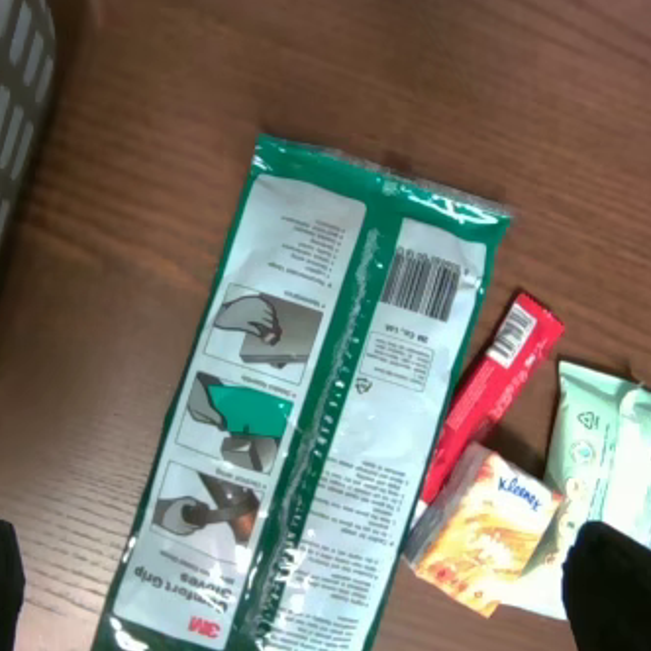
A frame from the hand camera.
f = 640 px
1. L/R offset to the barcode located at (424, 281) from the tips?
Right: 6.9 cm
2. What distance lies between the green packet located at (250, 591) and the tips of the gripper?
~24.5 cm
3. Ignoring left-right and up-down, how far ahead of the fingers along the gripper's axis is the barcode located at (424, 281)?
~23.5 cm
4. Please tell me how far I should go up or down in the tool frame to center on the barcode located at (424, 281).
Down: 5.0 cm
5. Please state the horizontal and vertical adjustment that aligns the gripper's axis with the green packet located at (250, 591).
Left: 2.0 cm, down: 18.6 cm
